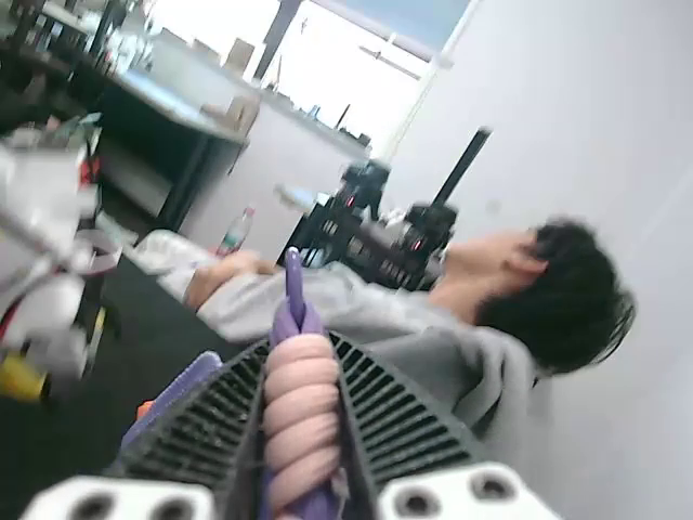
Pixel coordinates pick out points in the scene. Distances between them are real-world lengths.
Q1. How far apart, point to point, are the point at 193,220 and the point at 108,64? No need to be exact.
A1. 0.8m

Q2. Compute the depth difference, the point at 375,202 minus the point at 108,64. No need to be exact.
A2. -0.8m

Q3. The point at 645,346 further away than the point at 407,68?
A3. no

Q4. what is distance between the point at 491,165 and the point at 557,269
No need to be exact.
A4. 1.3m

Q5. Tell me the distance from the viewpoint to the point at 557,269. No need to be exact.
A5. 0.7m

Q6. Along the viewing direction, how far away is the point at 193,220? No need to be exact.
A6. 2.4m

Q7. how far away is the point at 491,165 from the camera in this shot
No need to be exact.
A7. 1.9m

